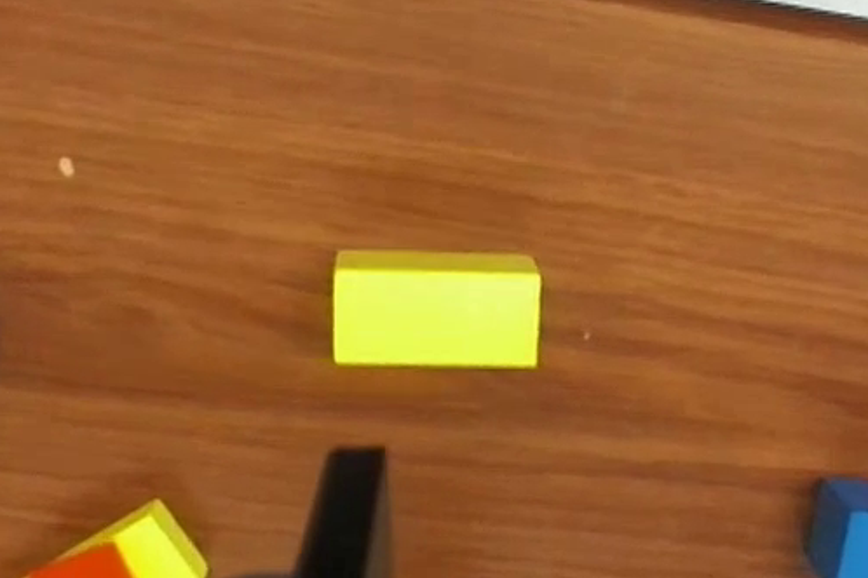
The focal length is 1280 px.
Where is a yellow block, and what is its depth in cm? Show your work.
Position in the image: (427, 307)
Endpoints: (333, 309), (539, 309)
Span in the image = 539 − 333 = 206 px
True span ≈ 5.6 cm
Depth = focal length × true span ÷ span in the image = 1280 × 5.6 ÷ 206 = 34.8 cm
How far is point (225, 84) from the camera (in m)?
0.382
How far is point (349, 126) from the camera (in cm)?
38.8
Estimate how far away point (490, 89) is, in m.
0.387
